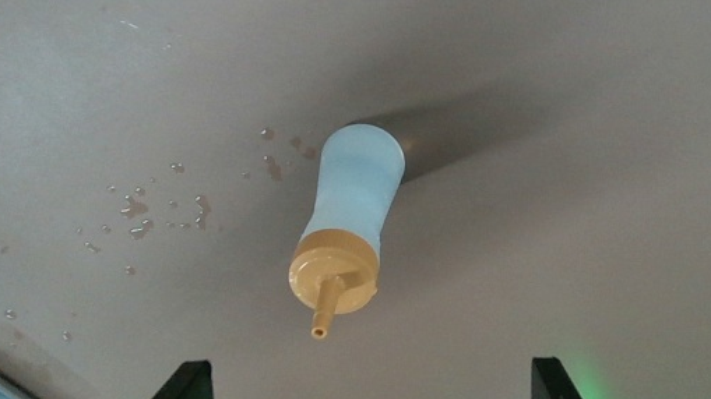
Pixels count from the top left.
the bottle at <351, 198> lateral offset from jaws	left by 28 mm
Gripper-view vertical move to the bottle at <351, 198>	up
TCP approach distance the bottle at <351, 198>	218 mm
